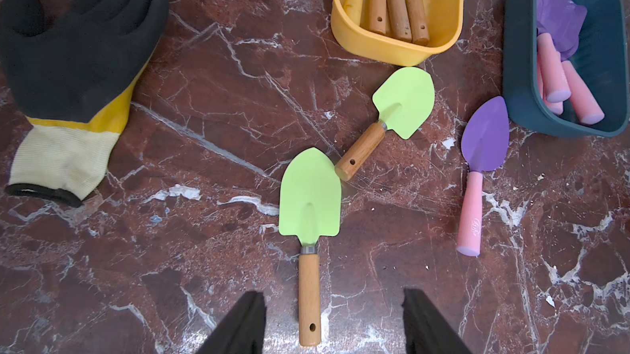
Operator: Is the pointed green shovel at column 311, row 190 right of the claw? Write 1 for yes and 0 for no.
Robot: 0
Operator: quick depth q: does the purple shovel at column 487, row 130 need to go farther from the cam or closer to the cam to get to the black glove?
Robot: Closer.
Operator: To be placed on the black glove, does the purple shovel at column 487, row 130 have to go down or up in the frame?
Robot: Up.
